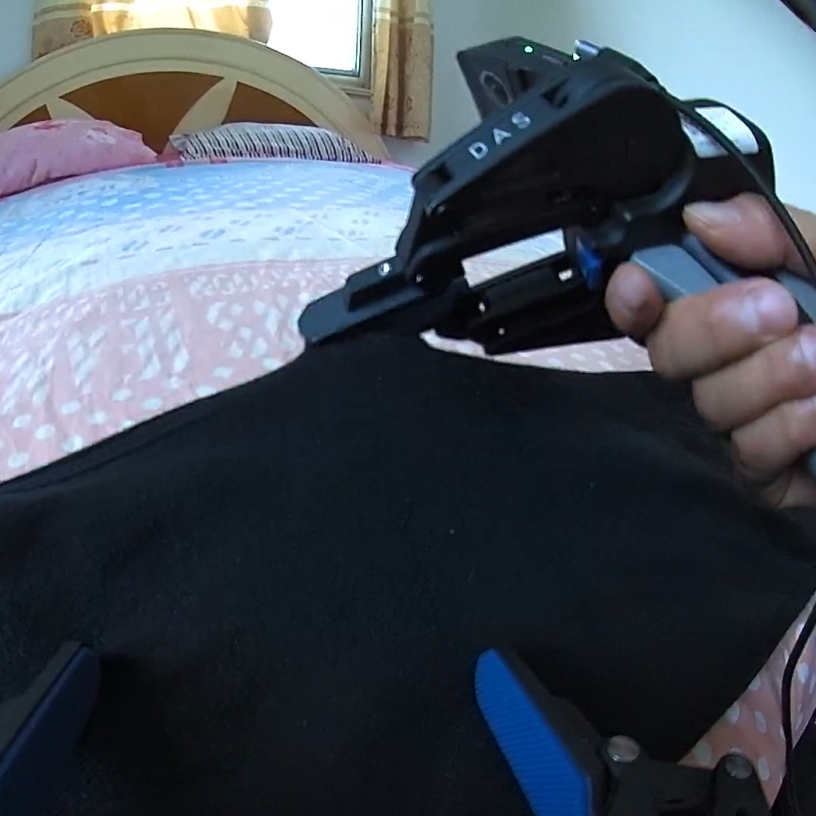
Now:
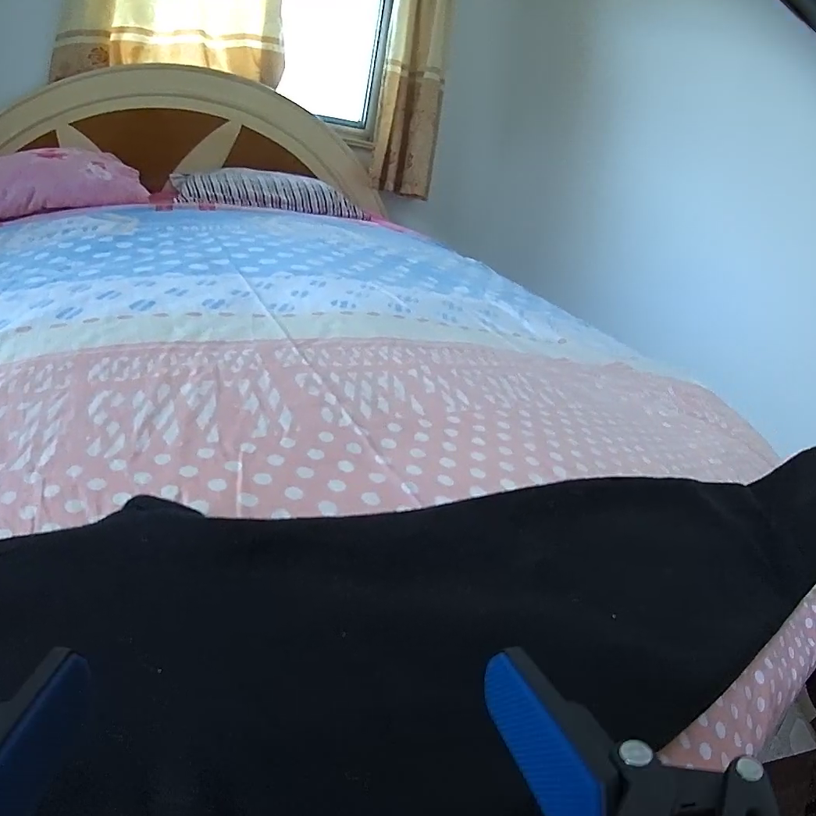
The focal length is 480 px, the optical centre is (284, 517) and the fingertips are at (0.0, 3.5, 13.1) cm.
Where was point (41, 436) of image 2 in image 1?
[164, 346]
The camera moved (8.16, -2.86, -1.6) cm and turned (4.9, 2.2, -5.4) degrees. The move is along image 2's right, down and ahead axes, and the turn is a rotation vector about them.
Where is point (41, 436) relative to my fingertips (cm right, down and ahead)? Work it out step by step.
Same point in image 1: (164, 346)
Lens distortion: too large to triangulate
Depth ≈ 26.2 cm
Right of the camera ≈ -14.8 cm
Down from the camera ≈ -4.9 cm
Offset = (right, down, depth) - fingertips = (-14.8, -4.9, 26.2) - (0.0, 3.5, 13.1) = (-14.8, -8.4, 13.1) cm
Is that point where the fingertips would close? no
